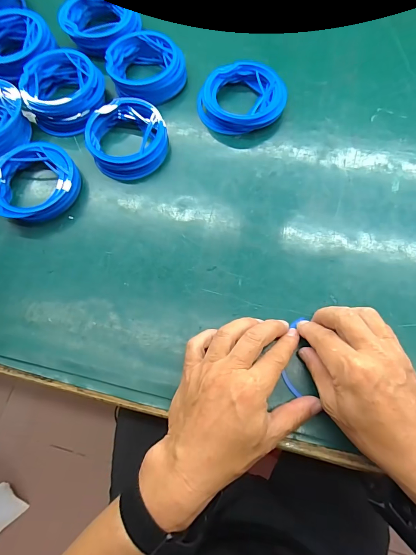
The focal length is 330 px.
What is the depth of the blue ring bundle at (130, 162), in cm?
40.6
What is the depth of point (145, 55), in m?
0.422
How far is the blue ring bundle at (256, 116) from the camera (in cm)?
42.1
